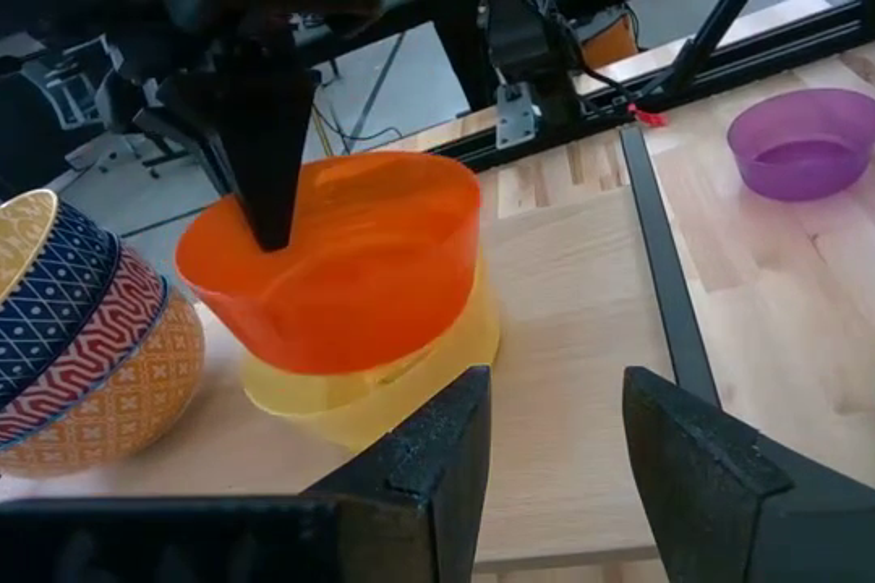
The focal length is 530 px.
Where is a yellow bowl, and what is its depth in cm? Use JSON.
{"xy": [376, 389], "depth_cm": 19.8}
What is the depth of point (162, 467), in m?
0.270
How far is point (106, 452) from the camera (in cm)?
25.1
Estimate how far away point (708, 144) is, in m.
0.552
